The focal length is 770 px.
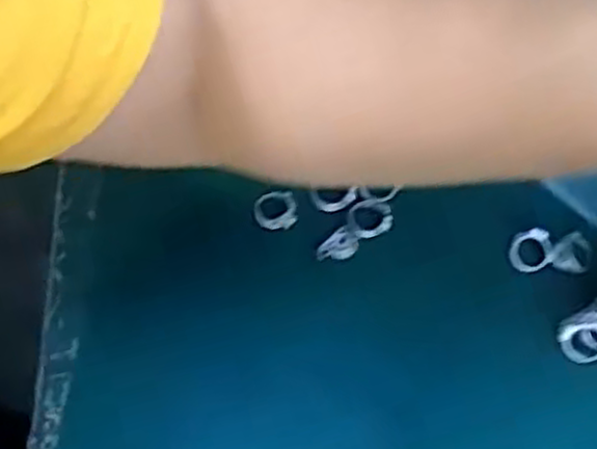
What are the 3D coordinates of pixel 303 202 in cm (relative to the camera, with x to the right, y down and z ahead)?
(0.3, -1.2, 41.5)

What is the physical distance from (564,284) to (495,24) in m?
0.231

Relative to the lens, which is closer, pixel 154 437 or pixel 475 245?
pixel 154 437

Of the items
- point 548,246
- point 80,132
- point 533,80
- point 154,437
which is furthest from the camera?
point 548,246

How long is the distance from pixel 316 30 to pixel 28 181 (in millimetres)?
224

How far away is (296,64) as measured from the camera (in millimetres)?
239

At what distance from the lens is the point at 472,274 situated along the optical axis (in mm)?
411

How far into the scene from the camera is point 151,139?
27.0 cm

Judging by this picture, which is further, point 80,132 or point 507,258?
point 507,258

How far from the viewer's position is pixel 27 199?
407 mm

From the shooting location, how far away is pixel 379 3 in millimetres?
239

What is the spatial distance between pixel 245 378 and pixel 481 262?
0.138m

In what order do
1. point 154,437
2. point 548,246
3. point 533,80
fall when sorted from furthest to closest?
1. point 548,246
2. point 154,437
3. point 533,80

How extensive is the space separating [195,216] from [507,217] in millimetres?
165

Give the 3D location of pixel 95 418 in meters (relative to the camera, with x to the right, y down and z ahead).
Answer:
(-0.098, 0.093, 0.367)

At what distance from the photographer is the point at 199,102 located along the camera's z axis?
25.4 cm

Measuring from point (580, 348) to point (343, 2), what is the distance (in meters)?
0.236

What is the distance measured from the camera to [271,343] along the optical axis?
396mm

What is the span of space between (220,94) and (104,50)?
0.046 metres

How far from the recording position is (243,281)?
1.326 feet

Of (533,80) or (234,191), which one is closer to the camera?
(533,80)

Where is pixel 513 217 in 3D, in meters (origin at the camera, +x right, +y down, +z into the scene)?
(0.114, -0.004, 0.414)

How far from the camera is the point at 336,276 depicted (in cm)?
40.6
